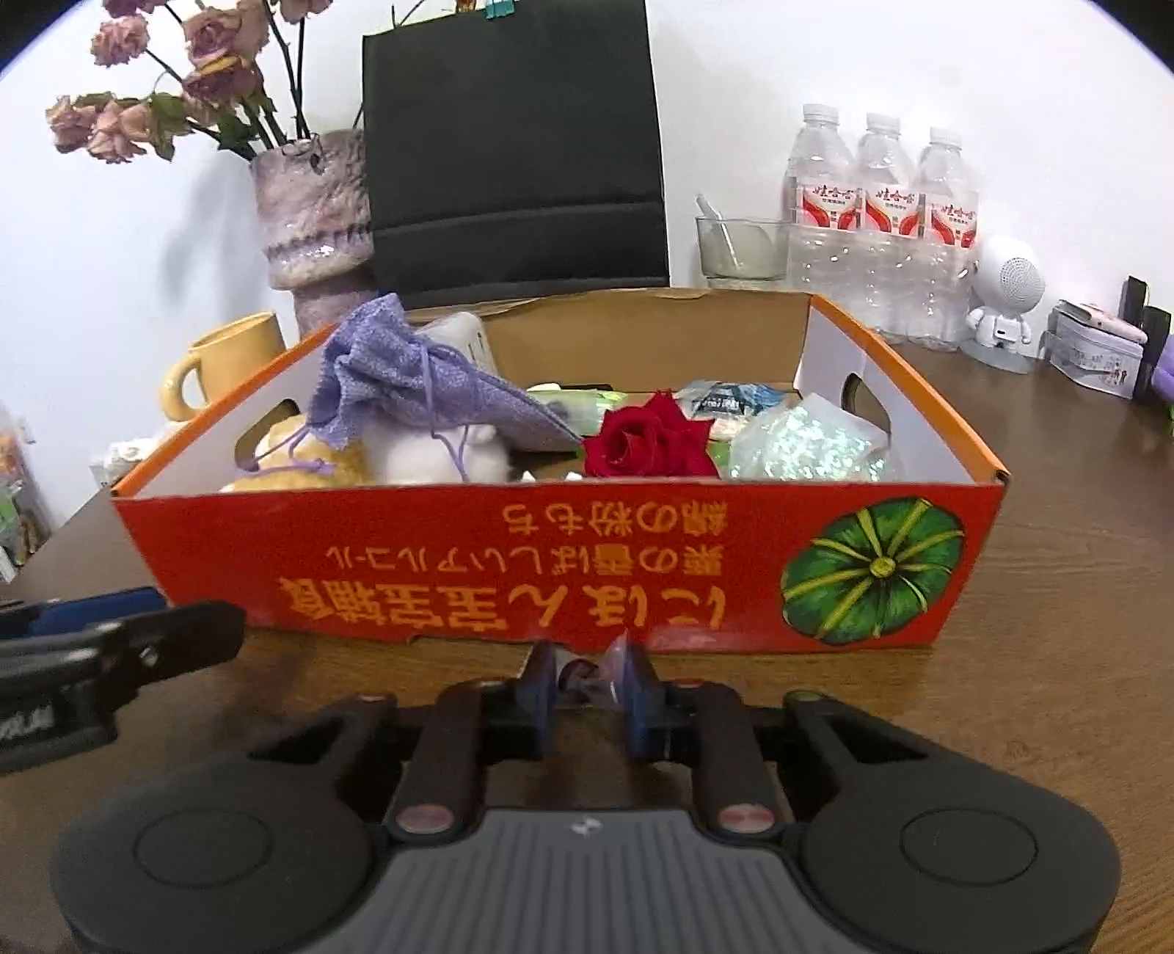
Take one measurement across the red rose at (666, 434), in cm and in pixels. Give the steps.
Physical size ≈ 4.4 cm
Opposite edges: (598, 434), (709, 434)
Size in pixels = 709 − 598 = 111 px
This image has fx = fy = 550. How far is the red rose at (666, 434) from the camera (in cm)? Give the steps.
Depth = focal length × physical size ÷ size in pixels = 550 × 4.4 ÷ 111 = 21.8 cm
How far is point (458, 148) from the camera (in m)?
0.356
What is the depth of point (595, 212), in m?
0.372
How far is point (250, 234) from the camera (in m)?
0.523
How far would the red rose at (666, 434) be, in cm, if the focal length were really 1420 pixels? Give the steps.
Depth = focal length × physical size ÷ size in pixels = 1420 × 4.4 ÷ 111 = 56.3 cm
